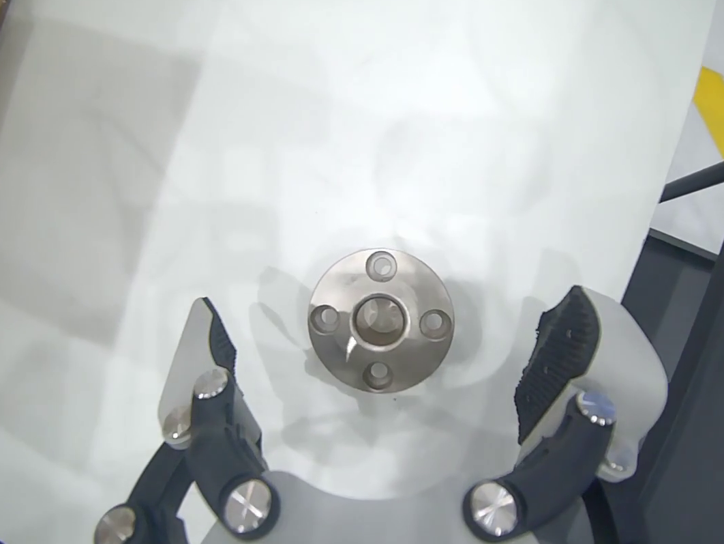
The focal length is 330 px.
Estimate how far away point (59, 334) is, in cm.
16.5
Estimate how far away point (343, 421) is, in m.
0.154
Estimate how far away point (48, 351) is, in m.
0.166
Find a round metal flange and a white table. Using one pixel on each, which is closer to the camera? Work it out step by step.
Round metal flange: pixel (379, 321), depth: about 12.5 cm
White table: pixel (166, 175), depth: about 15.3 cm
Compare the depths: 12.5 < 15.3
Closer to the camera: round metal flange
